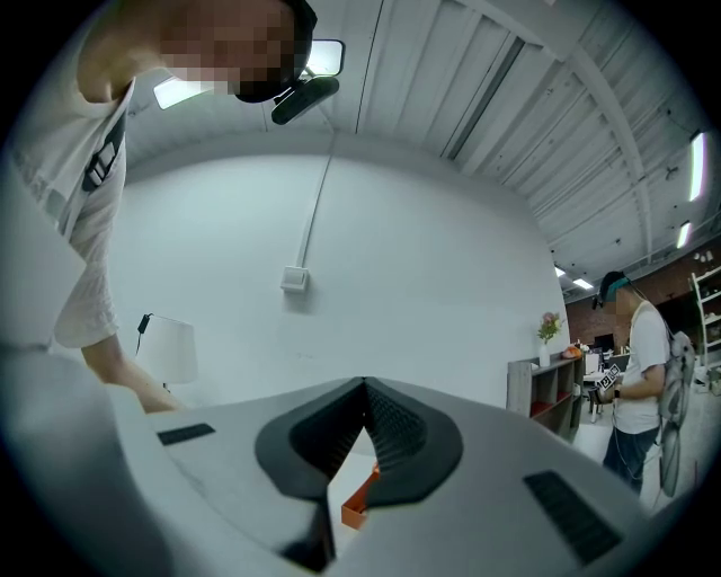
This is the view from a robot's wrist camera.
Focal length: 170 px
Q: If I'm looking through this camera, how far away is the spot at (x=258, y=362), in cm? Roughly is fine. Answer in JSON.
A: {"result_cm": 52}
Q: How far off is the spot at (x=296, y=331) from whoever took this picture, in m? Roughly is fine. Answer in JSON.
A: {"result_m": 0.57}
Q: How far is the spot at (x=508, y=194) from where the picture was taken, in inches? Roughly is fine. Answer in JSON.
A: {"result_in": 47}
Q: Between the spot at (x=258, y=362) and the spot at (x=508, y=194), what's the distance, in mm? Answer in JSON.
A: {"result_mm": 2214}
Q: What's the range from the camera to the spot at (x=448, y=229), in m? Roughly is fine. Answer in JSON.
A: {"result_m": 0.85}
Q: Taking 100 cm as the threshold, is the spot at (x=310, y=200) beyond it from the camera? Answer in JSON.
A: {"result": false}
